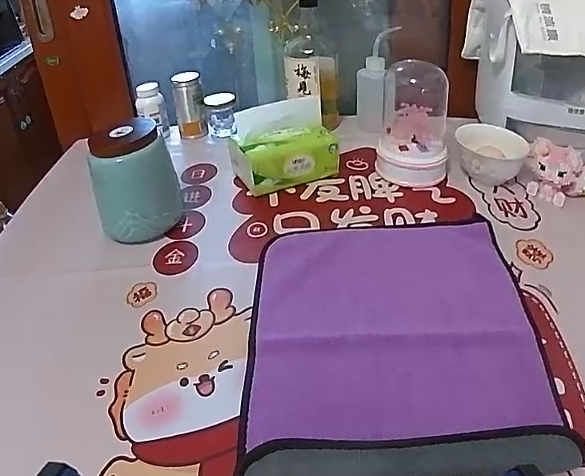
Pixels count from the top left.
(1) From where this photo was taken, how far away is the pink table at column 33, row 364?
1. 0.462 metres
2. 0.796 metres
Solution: 1.
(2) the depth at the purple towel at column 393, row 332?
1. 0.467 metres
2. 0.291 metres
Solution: 1.
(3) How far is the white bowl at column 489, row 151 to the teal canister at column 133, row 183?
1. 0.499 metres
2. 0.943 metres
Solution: 1.
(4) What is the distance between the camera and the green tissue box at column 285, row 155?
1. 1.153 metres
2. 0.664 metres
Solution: 2.
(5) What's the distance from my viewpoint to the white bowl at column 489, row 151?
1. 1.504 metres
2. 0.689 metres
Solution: 2.
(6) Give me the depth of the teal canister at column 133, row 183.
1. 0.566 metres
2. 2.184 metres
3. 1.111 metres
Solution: 1.
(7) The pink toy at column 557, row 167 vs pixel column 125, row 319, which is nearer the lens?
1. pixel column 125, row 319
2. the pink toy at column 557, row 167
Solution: 1.
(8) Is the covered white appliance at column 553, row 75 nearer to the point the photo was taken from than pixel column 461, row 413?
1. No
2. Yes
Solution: 1.
